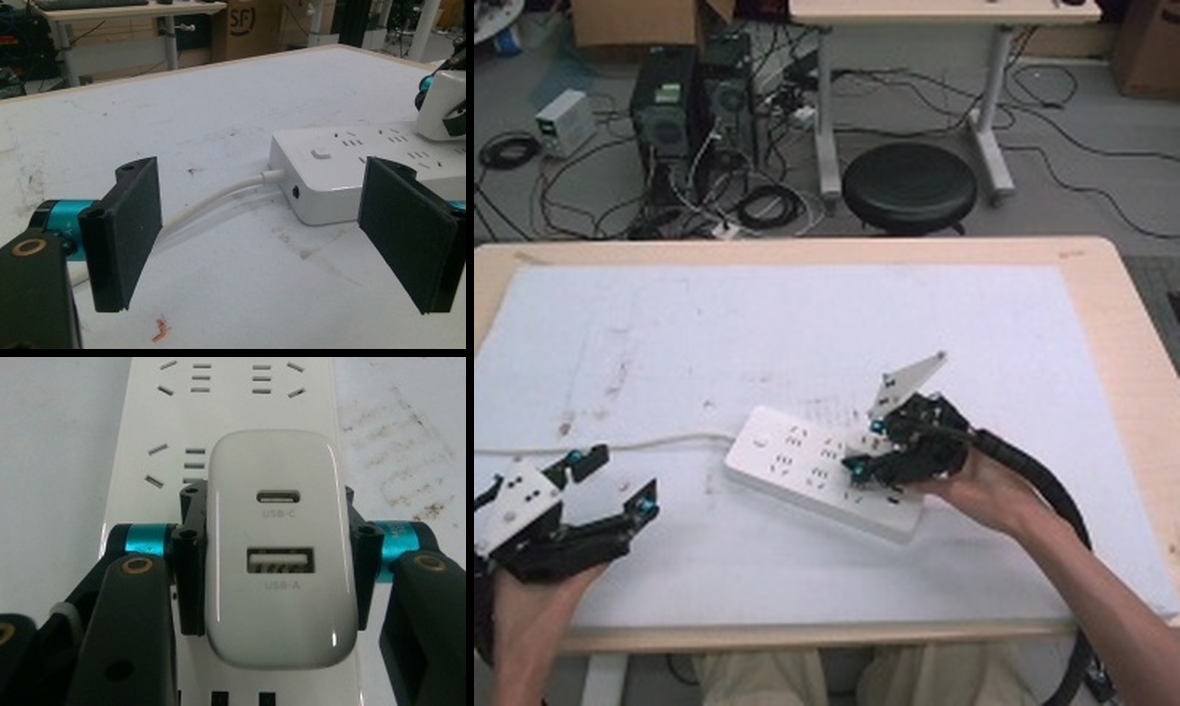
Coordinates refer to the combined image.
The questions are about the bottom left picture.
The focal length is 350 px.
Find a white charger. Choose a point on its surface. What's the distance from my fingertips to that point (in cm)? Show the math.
Where the fingertips would meet: at (262, 549), depth ≈ 11.2 cm
White charger: at (284, 549), depth ≈ 8.1 cm
Ahead = object depth − fingertip depth = 8.1 − 11.2 = -3.1 cm
Right of the fingertips ≈ 0.3 cm
Down from the fingertips ≈ -0.2 cm
Distance = √(ahead² + right² + down²) = √((-3.1)² + 0.3² + (-0.2)²) = 3.1 cm
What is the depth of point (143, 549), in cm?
8.7
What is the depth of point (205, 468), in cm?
12.9
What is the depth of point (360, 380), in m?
0.181
